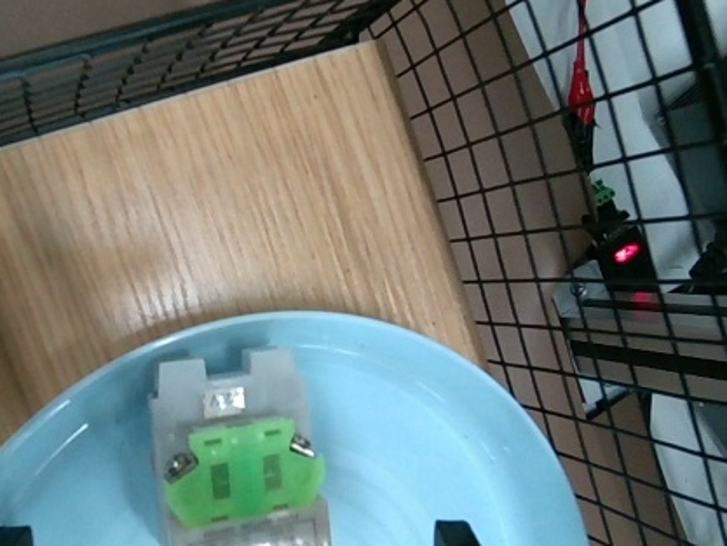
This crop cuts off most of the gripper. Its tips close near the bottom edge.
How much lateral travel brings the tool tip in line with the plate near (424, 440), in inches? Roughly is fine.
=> right 2 in
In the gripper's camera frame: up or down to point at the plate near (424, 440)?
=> up
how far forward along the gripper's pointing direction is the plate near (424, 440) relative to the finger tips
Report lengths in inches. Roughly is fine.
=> approx. 1 in
